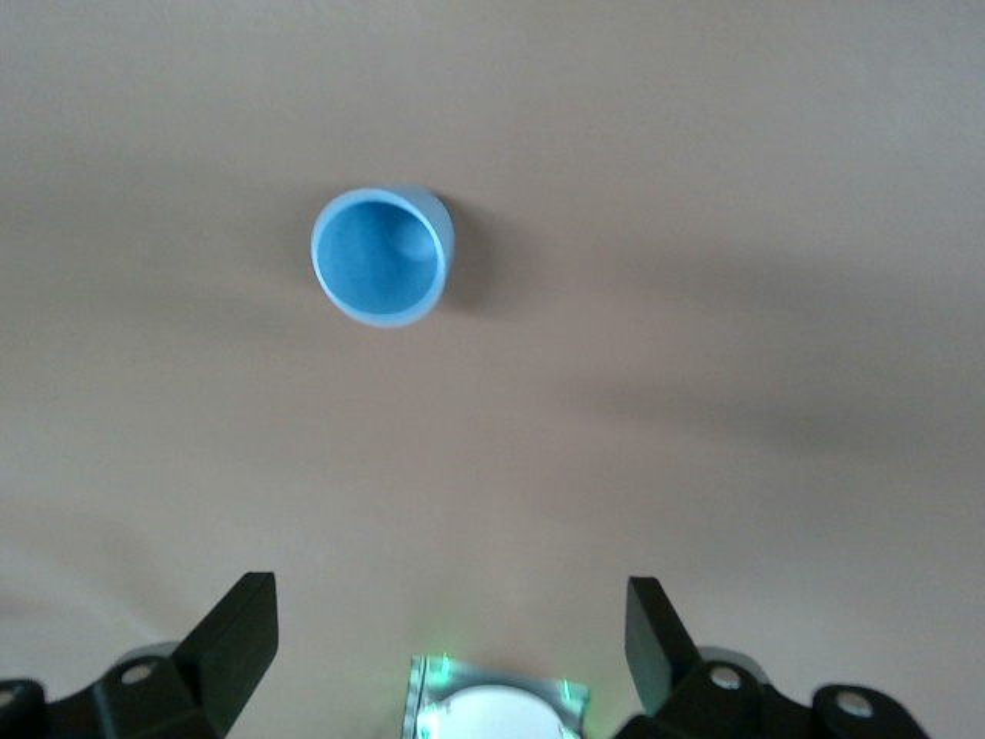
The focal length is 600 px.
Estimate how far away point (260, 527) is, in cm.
57.3
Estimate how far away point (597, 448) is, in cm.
50.3
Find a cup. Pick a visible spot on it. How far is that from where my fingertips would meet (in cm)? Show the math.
Where the fingertips would meet: at (457, 588), depth ≈ 16.4 cm
Cup: at (380, 254), depth ≈ 43.0 cm
Ahead = object depth - fingertip depth = 43.0 - 16.4 = 26.6 cm
Right of the fingertips ≈ -7.3 cm
Down from the fingertips ≈ -14.4 cm
Total distance = √(ahead² + right² + down²) = √(26.6² + (-7.3)² + (-14.4)²) = 31.1 cm
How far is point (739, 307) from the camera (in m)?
0.442
